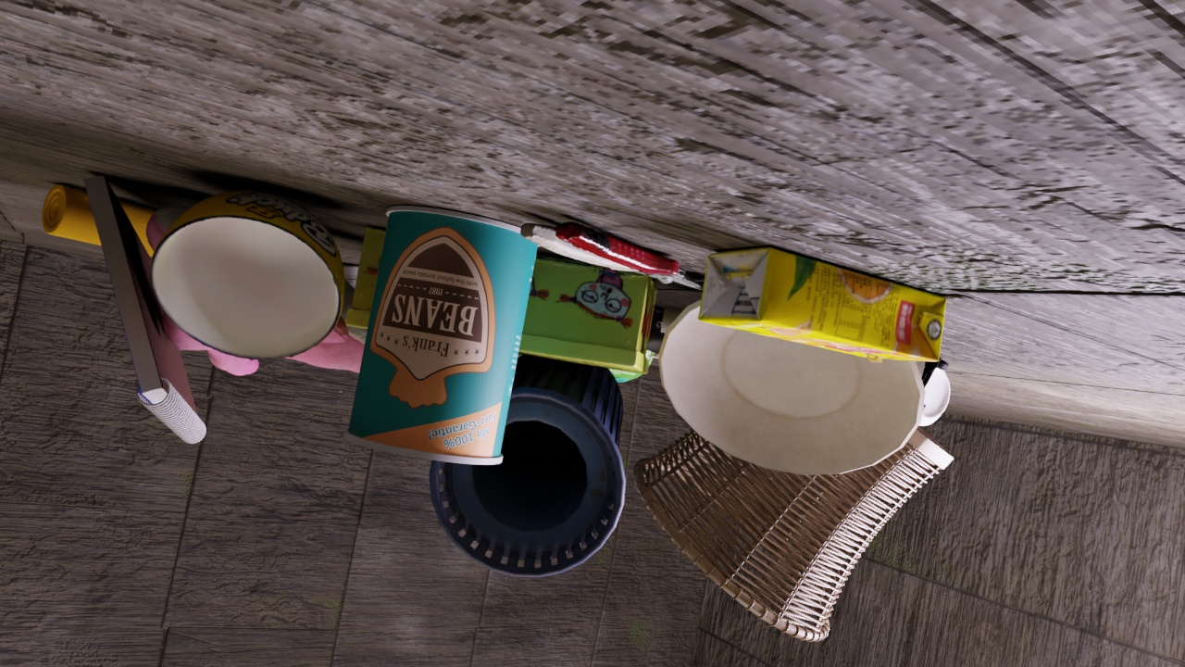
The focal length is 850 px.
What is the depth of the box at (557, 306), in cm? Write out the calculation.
Edge pixels: (355, 279), (650, 334)
Actual size ≈ 23.4 cm
Size in pixels = √((650 − 355)² + (334 − 279)²) = 300 px
Depth = focal length × actual size ÷ size in pixels = 850 × 23.4 ÷ 300 = 66.3 cm
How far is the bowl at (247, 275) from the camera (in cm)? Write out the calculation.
Edge pixels: (150, 276), (344, 276)
Actual size ≈ 12.9 cm
Size in pixels = 344 − 150 = 194 px
Depth = focal length × actual size ÷ size in pixels = 850 × 12.9 ÷ 194 = 56.5 cm
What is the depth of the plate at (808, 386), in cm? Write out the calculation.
Edge pixels: (658, 354), (919, 425)
Actual size ≈ 19.8 cm
Size in pixels = √((919 − 658)² + (425 − 354)²) = 270 px
Depth = focal length × actual size ÷ size in pixels = 850 × 19.8 ÷ 270 = 62.3 cm
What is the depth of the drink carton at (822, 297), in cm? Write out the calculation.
Edge pixels: (704, 278), (944, 328)
Actual size ≈ 13.9 cm
Size in pixels = √((944 − 704)² + (328 − 278)²) = 245 px
Depth = focal length × actual size ÷ size in pixels = 850 × 13.9 ÷ 245 = 48.2 cm
